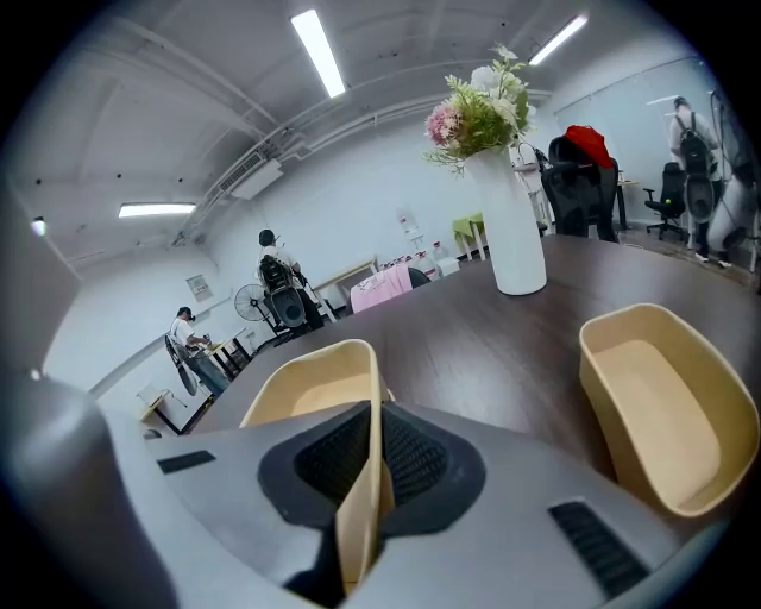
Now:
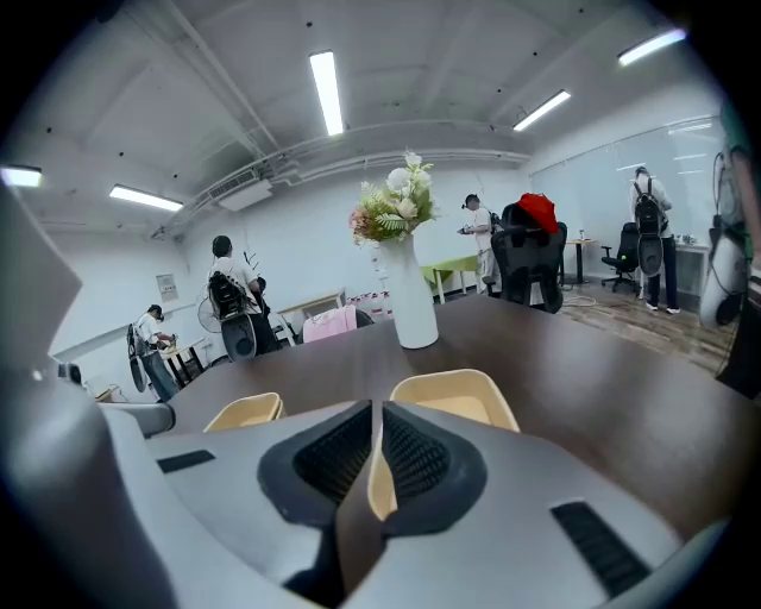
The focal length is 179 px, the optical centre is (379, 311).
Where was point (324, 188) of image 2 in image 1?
[335, 155]
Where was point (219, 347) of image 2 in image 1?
[262, 333]
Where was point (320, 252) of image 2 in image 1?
[344, 222]
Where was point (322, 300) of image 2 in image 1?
[355, 271]
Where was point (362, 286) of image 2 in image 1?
[393, 250]
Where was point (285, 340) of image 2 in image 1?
[326, 316]
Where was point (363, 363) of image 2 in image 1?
[462, 319]
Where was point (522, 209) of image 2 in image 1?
[571, 143]
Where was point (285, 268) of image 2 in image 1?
[312, 244]
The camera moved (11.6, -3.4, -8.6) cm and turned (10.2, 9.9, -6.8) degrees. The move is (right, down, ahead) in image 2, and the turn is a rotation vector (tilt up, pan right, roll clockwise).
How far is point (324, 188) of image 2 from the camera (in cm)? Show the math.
Same point in image 1: (335, 155)
Lens distortion: too large to triangulate
Estimated depth ≈ 280.7 cm
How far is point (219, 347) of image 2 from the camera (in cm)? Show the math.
Same point in image 1: (262, 333)
Lens distortion: too large to triangulate
Estimated depth ≈ 302.2 cm
